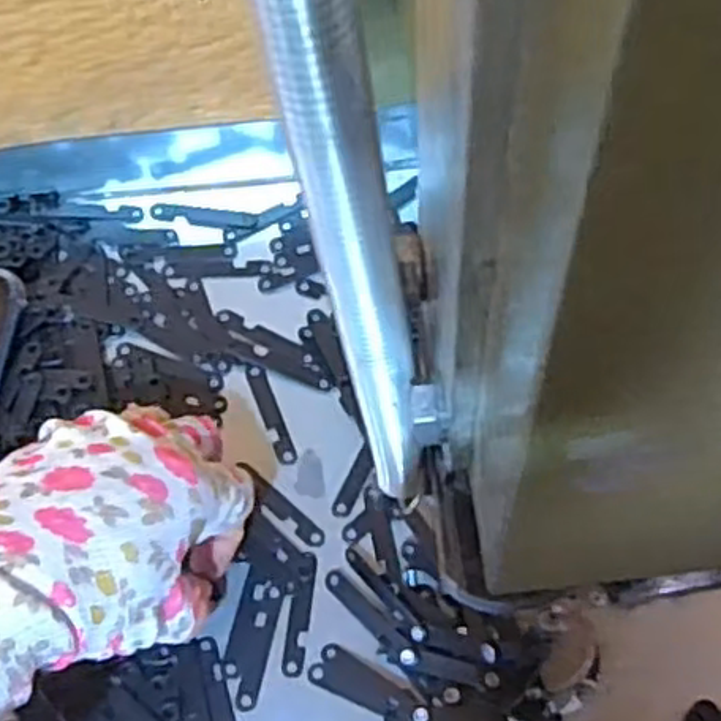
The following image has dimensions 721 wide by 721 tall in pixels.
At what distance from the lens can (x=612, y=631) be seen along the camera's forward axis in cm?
37.2

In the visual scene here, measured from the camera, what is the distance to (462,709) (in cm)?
35.5

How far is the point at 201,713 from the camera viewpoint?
365 mm

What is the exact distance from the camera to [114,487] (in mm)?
318

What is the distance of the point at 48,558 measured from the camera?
0.29 m

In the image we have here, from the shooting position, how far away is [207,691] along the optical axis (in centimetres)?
37.0

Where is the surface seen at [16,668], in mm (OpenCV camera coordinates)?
(-102, 92, 280)

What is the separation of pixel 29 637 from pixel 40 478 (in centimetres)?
5.7

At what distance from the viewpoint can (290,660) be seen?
14.83 inches

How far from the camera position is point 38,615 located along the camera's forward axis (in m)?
0.28

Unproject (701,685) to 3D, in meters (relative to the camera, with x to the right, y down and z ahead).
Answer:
(0.132, 0.127, 0.361)

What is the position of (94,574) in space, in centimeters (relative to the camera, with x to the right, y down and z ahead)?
(-8.4, 6.8, 30.1)

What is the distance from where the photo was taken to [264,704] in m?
0.37
